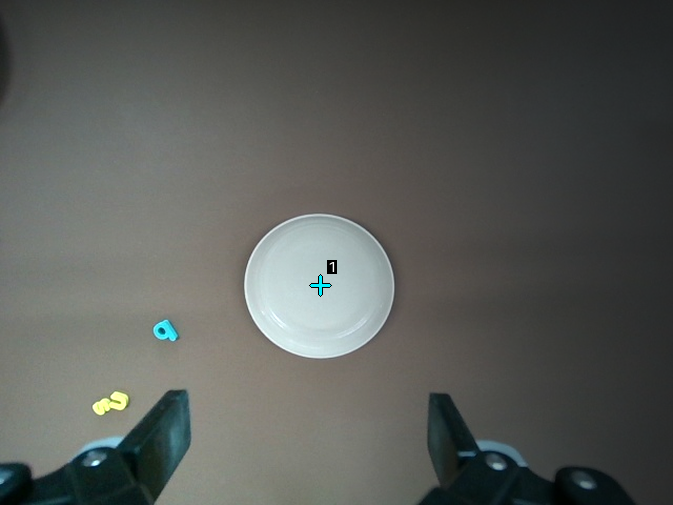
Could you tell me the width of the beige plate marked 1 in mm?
199 millimeters.

